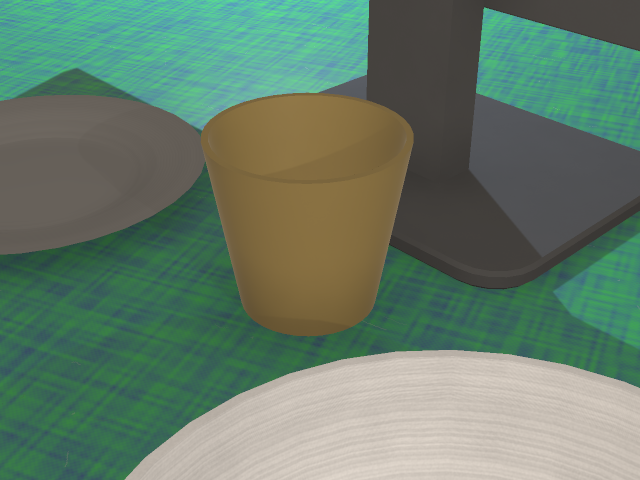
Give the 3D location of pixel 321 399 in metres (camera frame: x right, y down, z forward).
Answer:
(0.000, 0.046, 0.272)

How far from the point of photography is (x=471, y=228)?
1.502 ft

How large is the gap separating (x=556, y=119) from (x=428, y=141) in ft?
0.458

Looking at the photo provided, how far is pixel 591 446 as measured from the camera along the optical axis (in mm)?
272

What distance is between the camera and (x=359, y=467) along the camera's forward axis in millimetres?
281

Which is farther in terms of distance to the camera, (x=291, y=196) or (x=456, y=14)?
(x=456, y=14)

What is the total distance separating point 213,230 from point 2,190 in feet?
0.401

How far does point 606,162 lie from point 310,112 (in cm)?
19.1

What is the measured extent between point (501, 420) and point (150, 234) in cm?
24.4

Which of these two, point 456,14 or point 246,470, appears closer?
point 246,470

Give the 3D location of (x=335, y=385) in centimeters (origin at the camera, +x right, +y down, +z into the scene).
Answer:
(0.5, 4.2, 27.2)

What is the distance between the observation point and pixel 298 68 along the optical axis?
0.668m

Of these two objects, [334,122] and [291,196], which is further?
[334,122]

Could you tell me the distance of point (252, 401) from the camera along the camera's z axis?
259mm

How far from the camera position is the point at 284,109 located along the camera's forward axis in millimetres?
419

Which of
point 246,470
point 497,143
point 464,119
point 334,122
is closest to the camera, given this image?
point 246,470

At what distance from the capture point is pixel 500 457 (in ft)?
0.925

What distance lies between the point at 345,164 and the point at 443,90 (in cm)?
7.9

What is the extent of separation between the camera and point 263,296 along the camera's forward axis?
392mm

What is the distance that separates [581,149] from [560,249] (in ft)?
0.367

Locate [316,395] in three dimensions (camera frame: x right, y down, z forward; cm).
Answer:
(-0.1, 4.5, 27.0)

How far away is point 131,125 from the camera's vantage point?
559mm

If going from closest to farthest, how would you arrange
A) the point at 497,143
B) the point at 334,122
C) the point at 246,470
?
the point at 246,470
the point at 334,122
the point at 497,143
